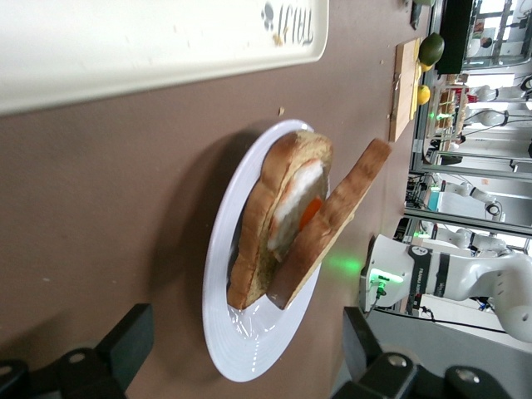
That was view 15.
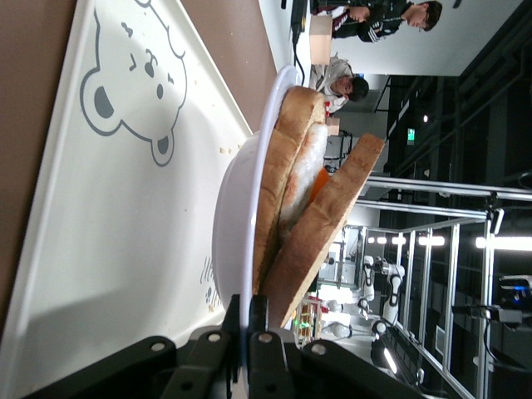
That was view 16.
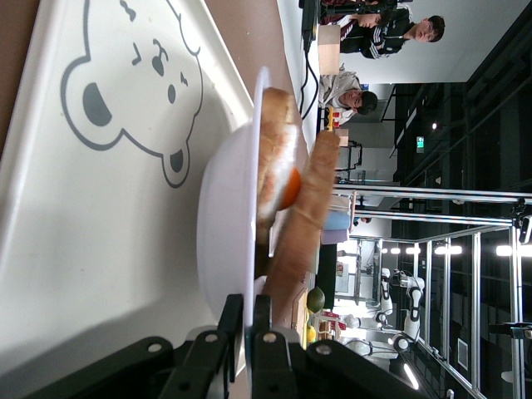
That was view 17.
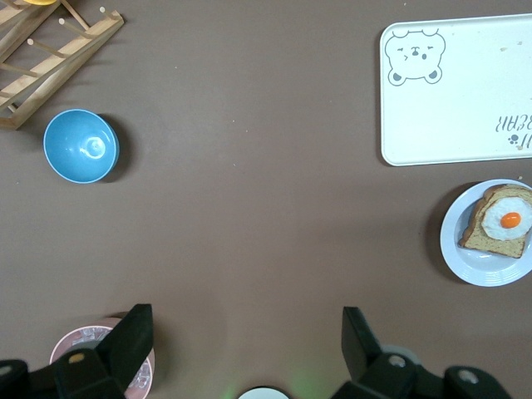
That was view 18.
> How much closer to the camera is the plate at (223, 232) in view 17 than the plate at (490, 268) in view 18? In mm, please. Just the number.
509
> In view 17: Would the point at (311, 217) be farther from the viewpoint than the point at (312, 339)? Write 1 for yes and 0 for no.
0
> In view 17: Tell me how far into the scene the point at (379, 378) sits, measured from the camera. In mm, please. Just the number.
96
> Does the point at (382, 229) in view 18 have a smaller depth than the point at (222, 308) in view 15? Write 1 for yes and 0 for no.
0
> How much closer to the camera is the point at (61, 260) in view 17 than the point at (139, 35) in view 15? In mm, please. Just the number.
43
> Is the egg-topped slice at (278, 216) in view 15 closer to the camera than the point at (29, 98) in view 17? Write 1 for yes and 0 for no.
0
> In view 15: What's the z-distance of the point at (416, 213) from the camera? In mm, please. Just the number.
1497
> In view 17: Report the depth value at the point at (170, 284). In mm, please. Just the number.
197
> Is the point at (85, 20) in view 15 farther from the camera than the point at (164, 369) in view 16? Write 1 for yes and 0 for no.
1
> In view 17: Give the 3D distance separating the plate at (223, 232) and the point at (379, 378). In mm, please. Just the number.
83
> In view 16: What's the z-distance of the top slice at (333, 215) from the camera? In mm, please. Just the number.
172
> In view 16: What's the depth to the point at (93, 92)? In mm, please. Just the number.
171
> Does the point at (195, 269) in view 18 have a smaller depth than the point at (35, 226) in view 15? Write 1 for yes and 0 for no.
0
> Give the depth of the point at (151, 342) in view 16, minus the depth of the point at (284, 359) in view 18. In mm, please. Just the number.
-599
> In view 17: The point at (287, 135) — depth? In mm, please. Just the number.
170
